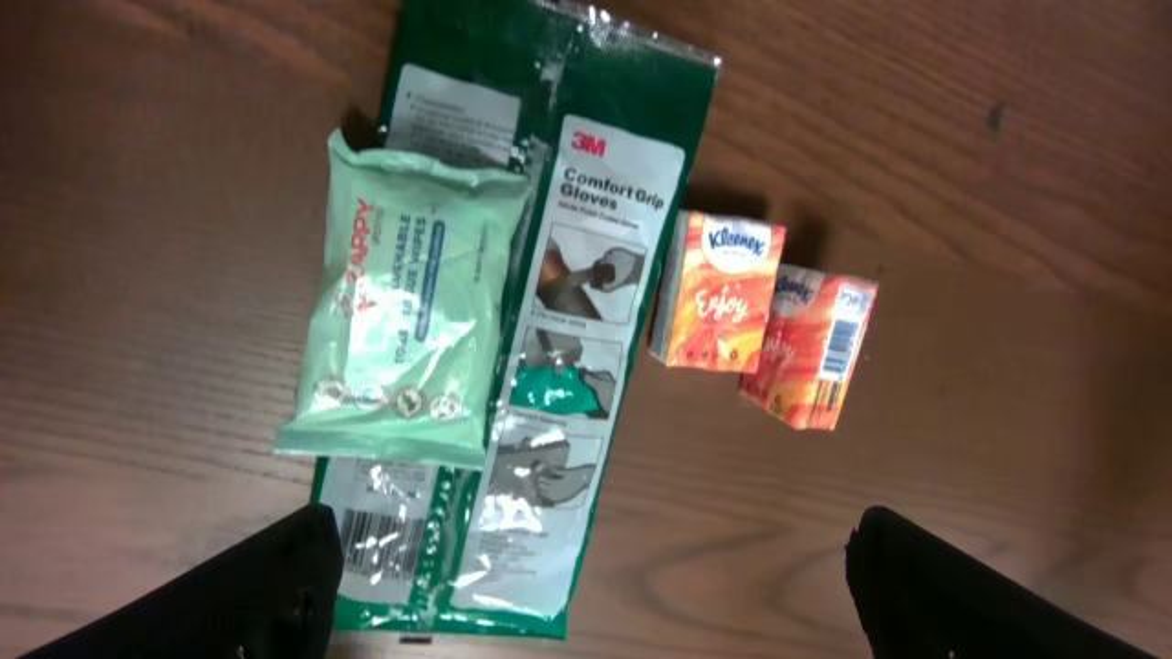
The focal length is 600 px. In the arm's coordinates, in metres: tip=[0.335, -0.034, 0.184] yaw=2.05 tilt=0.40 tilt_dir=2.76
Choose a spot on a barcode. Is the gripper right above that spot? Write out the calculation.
Barcode: pixel (379, 537)
Where the gripper would land: (470, 337)
Error right in the picture ≈ -0.043 m
Error up in the picture ≈ -0.097 m
Picture right, in the arm's axes = (cos(yaw), sin(yaw)) = (cos(2.05), sin(2.05)) = (-0.461, 0.887)
Picture up, in the arm's axes = (-sin(yaw), cos(yaw)) = (-0.887, -0.461)
Move = error right × picture right + error up × picture up = -0.043 × (-0.461, 0.887) + (-0.097) × (-0.887, -0.461) = (0.106, 0.007) m
Target = tip + move = (0.335, -0.034) + (0.106, 0.007) = (0.441, -0.027) m
Distance to move = √(0.106² + 0.007²) = 0.106 m
Lined up (within 0.02 m)? 0.106 ≥ 0.02, so no
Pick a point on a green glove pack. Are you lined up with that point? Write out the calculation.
Green glove pack: pixel (555, 94)
Where the gripper would land: (470, 337)
Error right in the picture ≈ 0.041 m
Error up in the picture ≈ 0.100 m
Picture right, in the arm's axes = (cos(yaw), sin(yaw)) = (cos(2.05), sin(2.05)) = (-0.461, 0.887)
Picture up, in the arm's axes = (-sin(yaw), cos(yaw)) = (-0.887, -0.461)
Move = error right × picture right + error up × picture up = 0.041 × (-0.461, 0.887) + 0.100 × (-0.887, -0.461) = (-0.108, -0.010) m
Target = tip + move = (0.335, -0.034) + (-0.108, -0.010) = (0.227, -0.044) m
Distance to move = √((-0.108)² + (-0.010)²) = 0.108 m
Lined up (within 0.02 m)? 0.108 ≥ 0.02, so no
